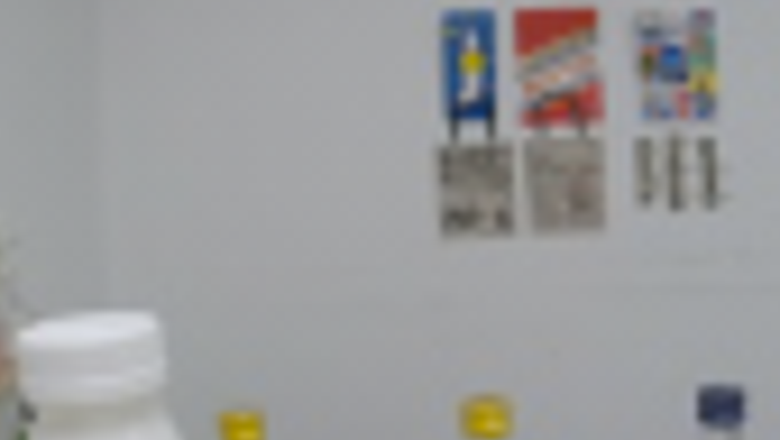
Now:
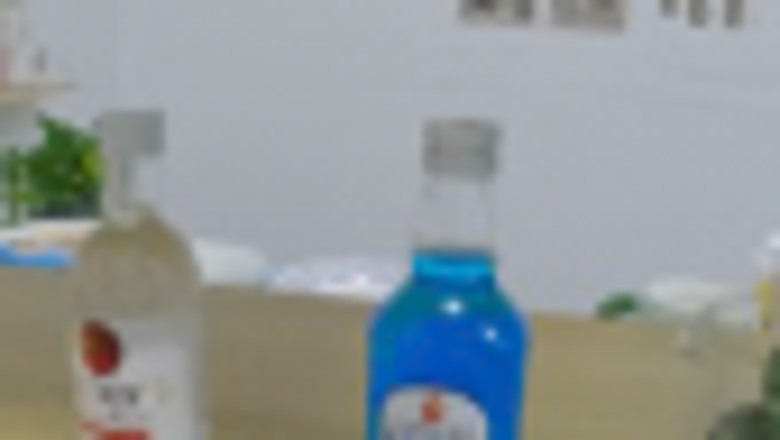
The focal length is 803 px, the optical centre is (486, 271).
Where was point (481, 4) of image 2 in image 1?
[461, 219]
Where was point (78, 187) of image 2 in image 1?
out of view
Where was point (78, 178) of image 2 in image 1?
out of view
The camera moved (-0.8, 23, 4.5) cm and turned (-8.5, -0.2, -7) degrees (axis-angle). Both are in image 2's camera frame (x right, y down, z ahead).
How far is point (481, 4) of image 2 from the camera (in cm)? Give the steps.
Same point in image 1: (461, 219)
Lens distortion: too large to triangulate
Depth by eye ≈ 188.6 cm
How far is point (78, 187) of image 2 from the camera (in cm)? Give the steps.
Same point in image 1: out of view, so can't triangulate
Depth by eye ≈ 135.2 cm
